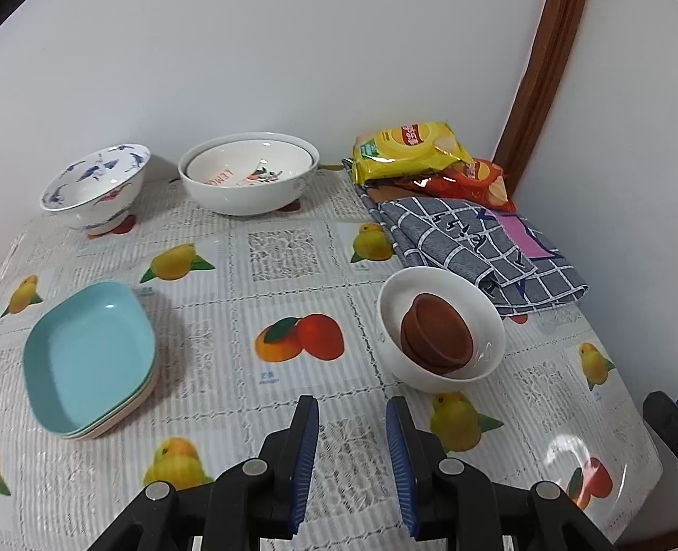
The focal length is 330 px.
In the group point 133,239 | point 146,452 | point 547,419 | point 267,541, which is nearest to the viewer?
point 267,541

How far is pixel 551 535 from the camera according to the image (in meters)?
0.039

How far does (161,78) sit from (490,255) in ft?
1.804

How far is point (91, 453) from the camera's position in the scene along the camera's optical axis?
18.4cm

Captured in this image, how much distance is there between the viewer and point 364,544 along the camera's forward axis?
175mm

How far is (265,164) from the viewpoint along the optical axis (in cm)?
49.6

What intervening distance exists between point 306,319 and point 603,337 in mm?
541

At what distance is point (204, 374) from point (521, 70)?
75.8cm

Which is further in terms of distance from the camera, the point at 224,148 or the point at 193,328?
the point at 224,148

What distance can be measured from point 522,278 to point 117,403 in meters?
0.462

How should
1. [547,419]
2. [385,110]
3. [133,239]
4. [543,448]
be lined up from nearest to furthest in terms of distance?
[543,448] → [547,419] → [133,239] → [385,110]

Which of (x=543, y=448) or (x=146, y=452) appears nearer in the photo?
(x=146, y=452)

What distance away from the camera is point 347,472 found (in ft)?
0.708

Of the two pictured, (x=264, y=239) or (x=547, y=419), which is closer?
(x=547, y=419)

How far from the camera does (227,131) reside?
48.0 centimetres

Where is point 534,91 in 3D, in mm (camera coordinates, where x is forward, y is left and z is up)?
(501, -389, 399)

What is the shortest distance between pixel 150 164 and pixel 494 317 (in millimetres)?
553

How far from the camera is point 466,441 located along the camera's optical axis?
0.242 meters

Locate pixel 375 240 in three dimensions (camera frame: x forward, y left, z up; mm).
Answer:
(416, -47, 46)

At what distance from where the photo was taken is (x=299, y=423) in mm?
96

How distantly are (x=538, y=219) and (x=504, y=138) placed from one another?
19.4 centimetres

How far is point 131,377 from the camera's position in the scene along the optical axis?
0.231m

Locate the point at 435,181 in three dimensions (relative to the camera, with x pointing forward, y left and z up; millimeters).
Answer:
(497, -153, 157)
